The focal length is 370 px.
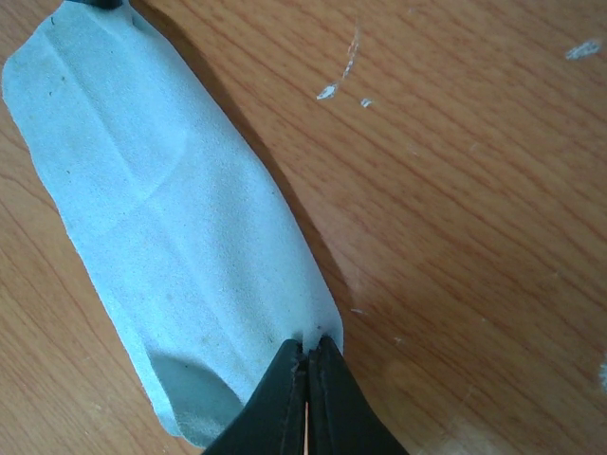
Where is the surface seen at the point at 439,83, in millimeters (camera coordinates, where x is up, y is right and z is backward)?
(32, 31, -84)

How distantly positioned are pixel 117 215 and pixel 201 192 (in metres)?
0.032

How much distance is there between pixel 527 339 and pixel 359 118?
0.064m

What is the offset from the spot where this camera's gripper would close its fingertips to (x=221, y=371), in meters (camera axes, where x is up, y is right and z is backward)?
(-0.009, -0.025, -0.009)

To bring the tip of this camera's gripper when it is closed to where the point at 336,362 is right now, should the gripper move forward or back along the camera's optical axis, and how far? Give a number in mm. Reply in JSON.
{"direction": "back", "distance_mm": 19}

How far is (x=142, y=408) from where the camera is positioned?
11.7 cm

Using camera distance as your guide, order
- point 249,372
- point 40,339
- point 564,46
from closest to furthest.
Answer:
point 564,46
point 249,372
point 40,339

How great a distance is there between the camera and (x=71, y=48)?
112mm

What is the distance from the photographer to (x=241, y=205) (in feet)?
0.320

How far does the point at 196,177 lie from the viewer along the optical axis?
100mm

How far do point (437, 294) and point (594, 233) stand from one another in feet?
0.113

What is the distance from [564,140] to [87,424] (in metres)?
0.161

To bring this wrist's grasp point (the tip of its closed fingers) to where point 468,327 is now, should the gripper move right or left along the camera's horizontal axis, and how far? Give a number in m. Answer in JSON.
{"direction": "right", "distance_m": 0.037}

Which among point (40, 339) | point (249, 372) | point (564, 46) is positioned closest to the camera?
point (564, 46)

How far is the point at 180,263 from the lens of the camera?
4.16 inches

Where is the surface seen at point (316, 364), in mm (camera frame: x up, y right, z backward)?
(-31, 3, -82)

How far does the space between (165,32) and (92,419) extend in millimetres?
126

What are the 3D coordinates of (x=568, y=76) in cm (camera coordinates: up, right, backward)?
(3.1, 5.5, -7.6)

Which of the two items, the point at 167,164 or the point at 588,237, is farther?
the point at 167,164

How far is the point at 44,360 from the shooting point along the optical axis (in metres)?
0.129

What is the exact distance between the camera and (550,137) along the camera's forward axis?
78mm

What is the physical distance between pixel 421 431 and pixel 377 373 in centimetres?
1.7

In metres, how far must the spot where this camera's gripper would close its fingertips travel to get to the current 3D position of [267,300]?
0.017

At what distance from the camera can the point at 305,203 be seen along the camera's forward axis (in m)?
0.096

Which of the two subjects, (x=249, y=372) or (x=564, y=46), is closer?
(x=564, y=46)

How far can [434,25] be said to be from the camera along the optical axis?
0.273ft
